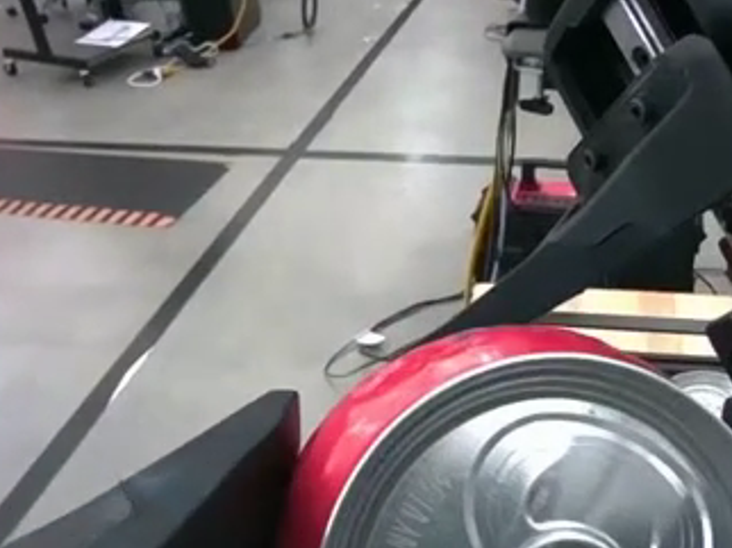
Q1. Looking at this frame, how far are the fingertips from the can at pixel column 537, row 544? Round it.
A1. 3 centimeters.

